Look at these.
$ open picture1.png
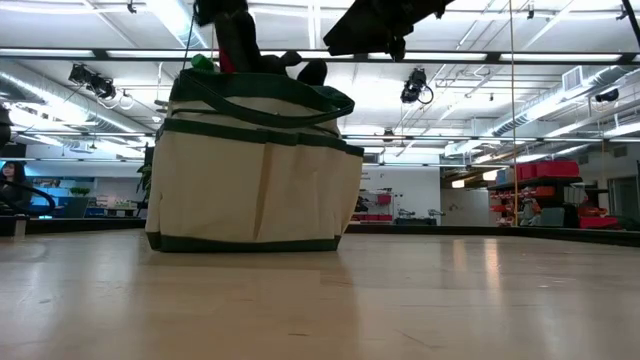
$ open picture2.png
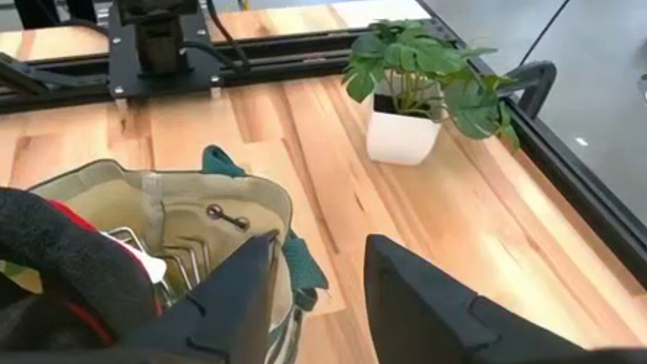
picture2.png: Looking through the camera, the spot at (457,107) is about 41.4 cm away.
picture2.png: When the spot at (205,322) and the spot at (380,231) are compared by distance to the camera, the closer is the spot at (205,322).
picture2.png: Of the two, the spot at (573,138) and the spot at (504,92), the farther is the spot at (573,138).
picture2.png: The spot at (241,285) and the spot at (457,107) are 37.0 cm apart.
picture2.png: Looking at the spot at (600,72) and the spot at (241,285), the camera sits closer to the spot at (241,285).
